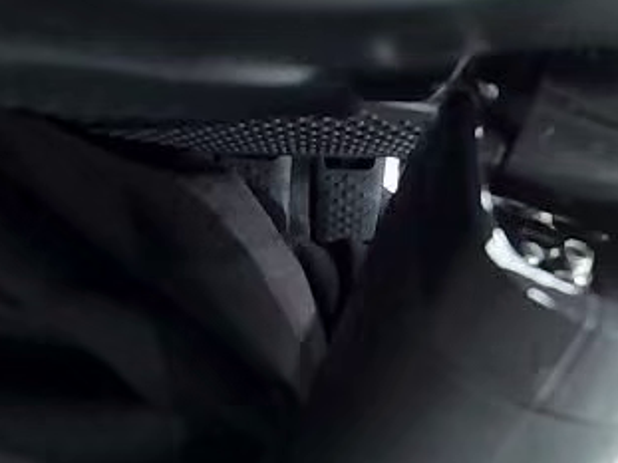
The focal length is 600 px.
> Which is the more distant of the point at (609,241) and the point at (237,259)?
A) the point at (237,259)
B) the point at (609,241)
A
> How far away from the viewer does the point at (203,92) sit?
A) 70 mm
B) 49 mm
A
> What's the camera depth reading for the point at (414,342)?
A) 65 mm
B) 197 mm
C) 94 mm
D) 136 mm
A
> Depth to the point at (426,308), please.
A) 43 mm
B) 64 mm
B
